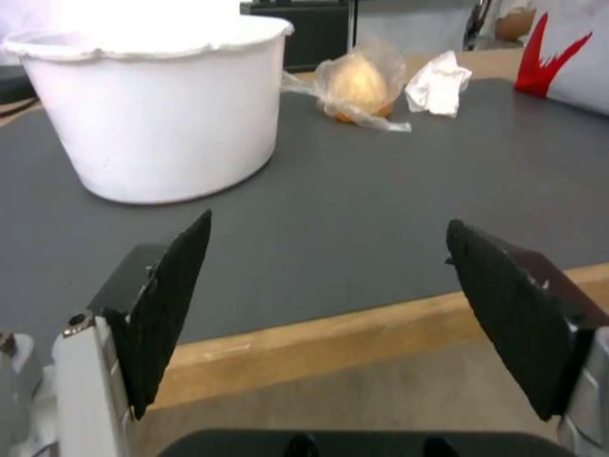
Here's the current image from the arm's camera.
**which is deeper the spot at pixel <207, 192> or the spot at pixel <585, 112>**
The spot at pixel <585, 112>

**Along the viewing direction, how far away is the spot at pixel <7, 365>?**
2.7in

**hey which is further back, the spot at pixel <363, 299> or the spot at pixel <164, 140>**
The spot at pixel <164, 140>

